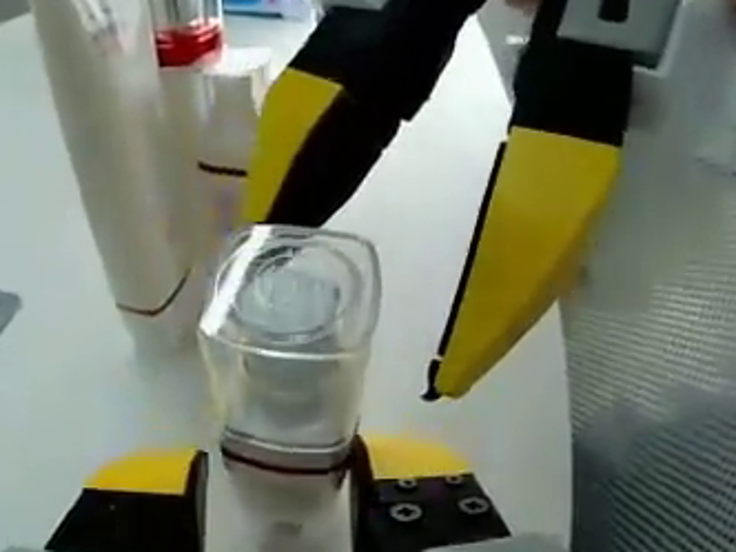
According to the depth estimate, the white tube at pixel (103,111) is 4.5 inches from the camera.
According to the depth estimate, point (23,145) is 12.8 inches from the camera.
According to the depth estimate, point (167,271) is 6.7 inches from the camera.
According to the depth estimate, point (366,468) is 3.7 inches from the camera.
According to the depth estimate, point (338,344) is 3.1 inches from the camera.
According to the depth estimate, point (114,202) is 5.4 inches from the camera.
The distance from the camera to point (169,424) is 6.9 inches.
